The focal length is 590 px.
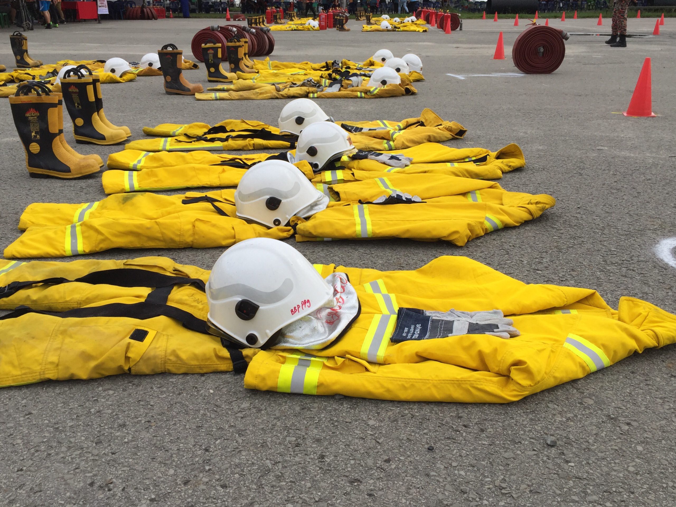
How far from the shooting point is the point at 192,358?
249 cm

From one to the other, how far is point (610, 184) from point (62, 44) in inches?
680

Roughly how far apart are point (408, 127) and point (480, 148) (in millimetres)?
1170

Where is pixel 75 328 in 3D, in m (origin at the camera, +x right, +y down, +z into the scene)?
(-1.13, 0.32, 2.53)

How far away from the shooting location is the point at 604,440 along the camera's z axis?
206cm

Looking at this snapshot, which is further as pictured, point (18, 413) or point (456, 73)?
point (456, 73)

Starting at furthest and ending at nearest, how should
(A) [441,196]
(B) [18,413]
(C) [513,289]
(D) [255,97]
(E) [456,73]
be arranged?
(E) [456,73]
(D) [255,97]
(A) [441,196]
(C) [513,289]
(B) [18,413]

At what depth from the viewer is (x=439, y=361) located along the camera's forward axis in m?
2.36

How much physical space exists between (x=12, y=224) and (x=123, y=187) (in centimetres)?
89

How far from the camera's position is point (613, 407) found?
7.25 ft

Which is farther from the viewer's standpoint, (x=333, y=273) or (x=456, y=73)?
(x=456, y=73)

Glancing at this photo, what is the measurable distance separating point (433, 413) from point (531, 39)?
433 inches

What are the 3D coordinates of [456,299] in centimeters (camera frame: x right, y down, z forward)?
(57, 22, 283)

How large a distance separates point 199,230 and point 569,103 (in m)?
6.68

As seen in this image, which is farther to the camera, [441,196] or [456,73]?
[456,73]

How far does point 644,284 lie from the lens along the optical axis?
3.14 meters

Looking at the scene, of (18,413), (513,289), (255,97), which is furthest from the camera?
(255,97)

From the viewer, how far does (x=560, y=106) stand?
832 cm

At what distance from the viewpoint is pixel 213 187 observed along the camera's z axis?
16.0ft

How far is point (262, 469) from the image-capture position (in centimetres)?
197

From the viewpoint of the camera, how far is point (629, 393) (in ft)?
7.48

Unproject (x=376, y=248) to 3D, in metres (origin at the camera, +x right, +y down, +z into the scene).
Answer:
(0.25, -0.03, 3.75)

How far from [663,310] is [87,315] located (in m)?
2.67
